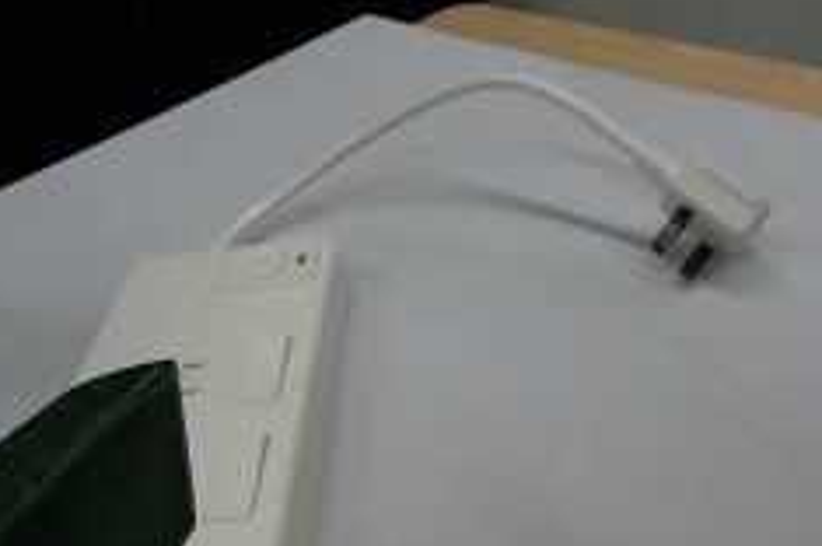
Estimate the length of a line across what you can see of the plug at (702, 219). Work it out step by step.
True size ≈ 3.5 cm
Edges: (665, 188), (741, 251)
Size in pixels = √((741 - 665)² + (251 - 188)²) = 99 px
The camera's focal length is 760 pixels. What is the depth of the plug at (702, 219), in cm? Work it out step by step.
Distance from the camera = focal length × true size / size in pixels = 760 × 3.5 / 99 = 26.9 cm
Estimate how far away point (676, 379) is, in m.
0.253
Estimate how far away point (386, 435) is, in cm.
25.2
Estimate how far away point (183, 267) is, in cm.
30.0
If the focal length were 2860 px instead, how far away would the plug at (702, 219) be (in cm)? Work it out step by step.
Distance from the camera = focal length × true size / size in pixels = 2860 × 3.5 / 99 = 101.1 cm
